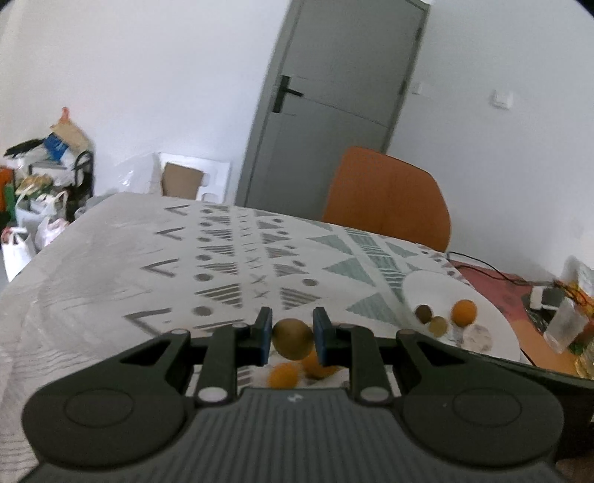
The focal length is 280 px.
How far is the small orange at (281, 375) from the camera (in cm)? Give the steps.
True size ~ 2.4 cm
Edges: (268, 375), (299, 375)
Size in the image = 299 - 268 = 31 px
Depth = focal length * true size / size in the image = 280 * 2.4 / 31 = 21.7 cm
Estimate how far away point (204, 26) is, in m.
1.150
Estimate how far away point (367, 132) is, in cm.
164.7
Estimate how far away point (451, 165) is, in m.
1.158
